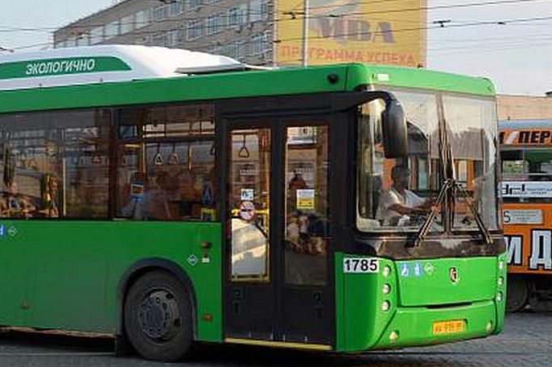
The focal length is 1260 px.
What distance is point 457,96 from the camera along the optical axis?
489 inches

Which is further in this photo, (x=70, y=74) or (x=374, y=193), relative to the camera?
(x=70, y=74)

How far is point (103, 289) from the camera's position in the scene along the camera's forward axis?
44.5ft

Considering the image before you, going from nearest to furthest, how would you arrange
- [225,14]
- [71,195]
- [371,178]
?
1. [371,178]
2. [71,195]
3. [225,14]

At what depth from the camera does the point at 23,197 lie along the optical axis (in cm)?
1434

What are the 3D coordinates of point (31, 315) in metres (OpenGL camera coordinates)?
(-2.77, -1.49, -14.25)

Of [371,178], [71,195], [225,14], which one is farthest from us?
[225,14]

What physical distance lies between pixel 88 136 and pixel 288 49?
59.2 m

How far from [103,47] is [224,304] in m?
3.49

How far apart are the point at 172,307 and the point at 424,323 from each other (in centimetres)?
269

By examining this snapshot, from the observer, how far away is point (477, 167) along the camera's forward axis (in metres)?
12.5

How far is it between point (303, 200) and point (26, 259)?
3.98 m

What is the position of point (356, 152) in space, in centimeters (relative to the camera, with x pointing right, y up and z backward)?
(73, 28, -1154)

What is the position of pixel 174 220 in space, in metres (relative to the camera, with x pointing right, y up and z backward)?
(-1.04, -0.37, -12.88)

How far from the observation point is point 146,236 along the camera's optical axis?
43.0 ft

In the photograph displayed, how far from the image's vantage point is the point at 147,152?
13158 millimetres

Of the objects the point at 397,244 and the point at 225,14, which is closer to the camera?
the point at 397,244

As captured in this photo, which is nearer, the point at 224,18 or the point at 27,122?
the point at 27,122

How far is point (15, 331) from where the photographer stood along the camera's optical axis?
16902mm

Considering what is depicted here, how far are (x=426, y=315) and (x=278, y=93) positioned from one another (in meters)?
2.52

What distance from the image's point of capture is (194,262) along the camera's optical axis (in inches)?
498

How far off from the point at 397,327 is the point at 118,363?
3172mm

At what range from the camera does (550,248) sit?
64.3 ft
